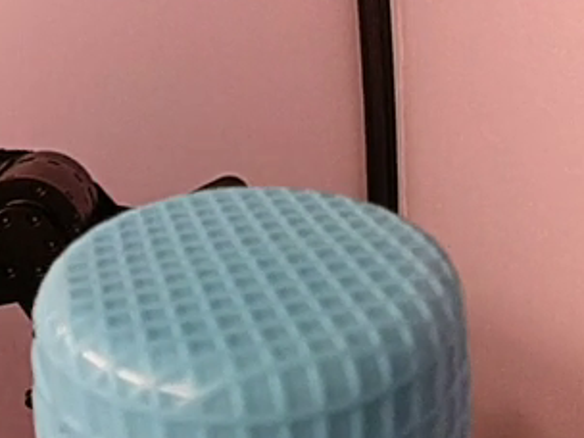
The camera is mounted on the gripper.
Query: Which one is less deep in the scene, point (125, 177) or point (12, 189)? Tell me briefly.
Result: Point (12, 189).
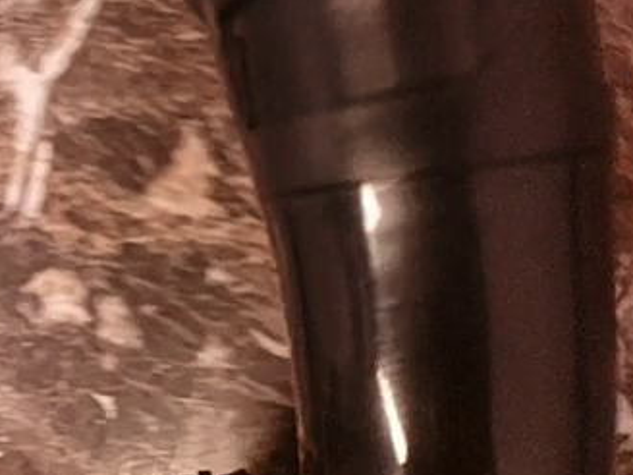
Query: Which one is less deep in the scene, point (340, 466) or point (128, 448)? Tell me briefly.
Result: Point (340, 466).
